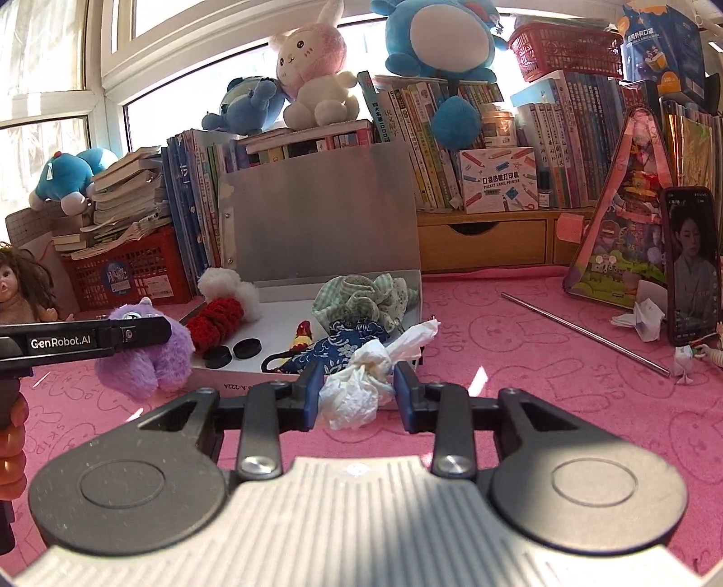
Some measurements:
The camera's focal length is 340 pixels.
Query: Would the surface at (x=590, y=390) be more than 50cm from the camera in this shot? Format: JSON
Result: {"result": false}
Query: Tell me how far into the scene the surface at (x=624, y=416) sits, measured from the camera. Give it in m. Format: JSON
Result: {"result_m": 0.186}
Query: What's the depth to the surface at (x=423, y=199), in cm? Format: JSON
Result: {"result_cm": 53.2}
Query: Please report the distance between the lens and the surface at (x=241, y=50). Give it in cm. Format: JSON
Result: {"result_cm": 59.3}
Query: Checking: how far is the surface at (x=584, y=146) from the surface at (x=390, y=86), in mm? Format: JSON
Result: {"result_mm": 333}
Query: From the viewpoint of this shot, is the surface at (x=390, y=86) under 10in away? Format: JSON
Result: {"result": false}
